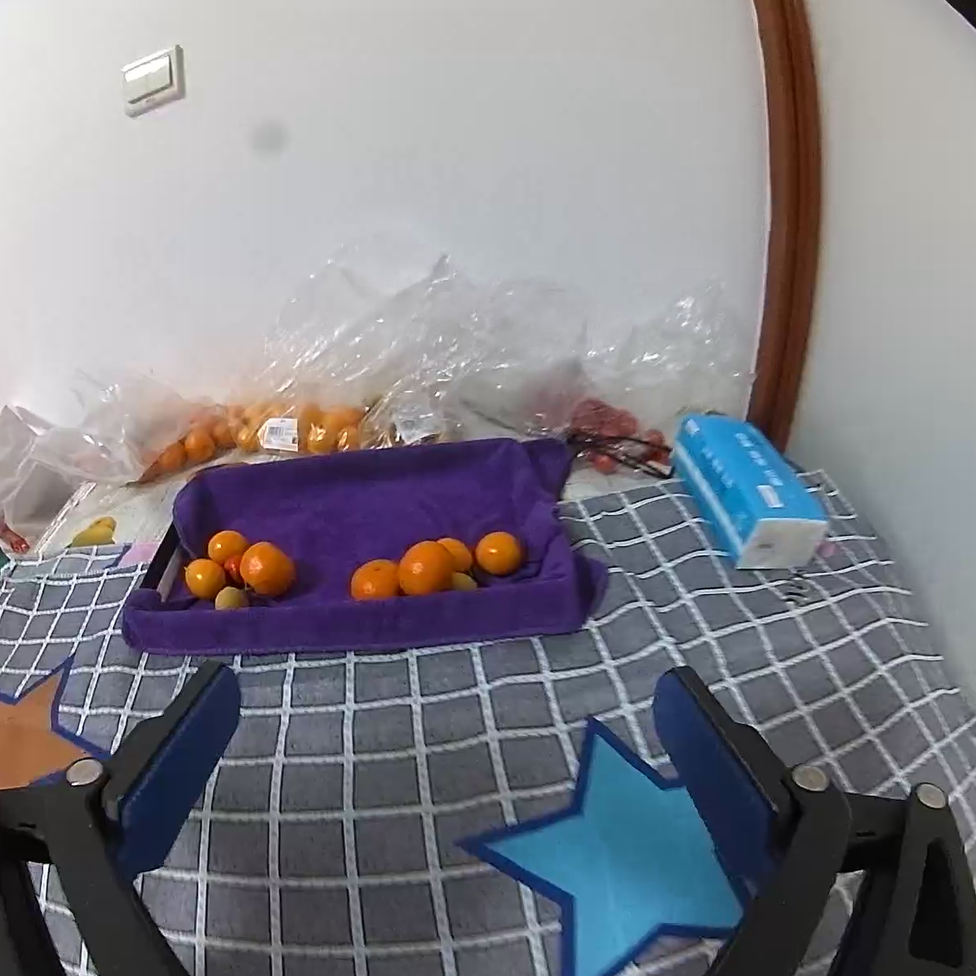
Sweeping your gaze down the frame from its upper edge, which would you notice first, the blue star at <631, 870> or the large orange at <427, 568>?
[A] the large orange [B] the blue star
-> A
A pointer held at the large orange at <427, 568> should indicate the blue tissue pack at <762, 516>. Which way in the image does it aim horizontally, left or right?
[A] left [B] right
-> B
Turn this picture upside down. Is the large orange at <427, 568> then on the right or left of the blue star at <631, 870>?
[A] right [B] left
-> A
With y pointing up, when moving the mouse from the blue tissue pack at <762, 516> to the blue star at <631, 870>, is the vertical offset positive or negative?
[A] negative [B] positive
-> A
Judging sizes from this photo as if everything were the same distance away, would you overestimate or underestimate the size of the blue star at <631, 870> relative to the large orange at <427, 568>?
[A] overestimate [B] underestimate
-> A
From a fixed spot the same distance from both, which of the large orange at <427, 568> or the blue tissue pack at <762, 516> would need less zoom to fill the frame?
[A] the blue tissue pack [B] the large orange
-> A
